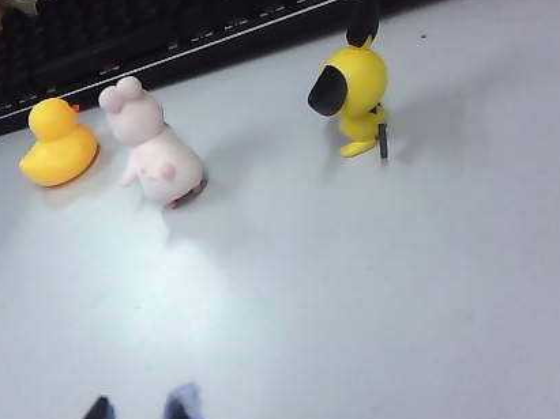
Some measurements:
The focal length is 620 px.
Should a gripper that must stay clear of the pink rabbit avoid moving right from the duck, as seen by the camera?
Yes
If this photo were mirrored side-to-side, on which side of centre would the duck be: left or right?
Right
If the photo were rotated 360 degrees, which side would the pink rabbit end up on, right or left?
Left
